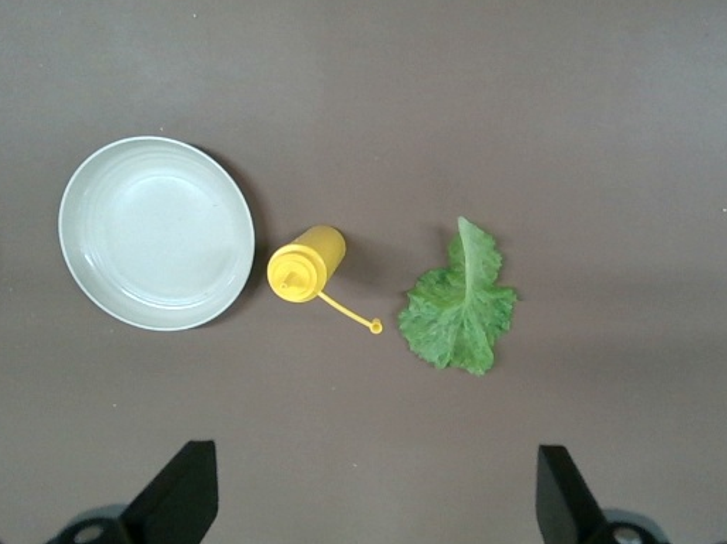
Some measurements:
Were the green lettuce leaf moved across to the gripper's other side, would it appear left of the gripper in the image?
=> Yes.
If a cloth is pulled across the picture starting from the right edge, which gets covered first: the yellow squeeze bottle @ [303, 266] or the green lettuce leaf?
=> The green lettuce leaf.
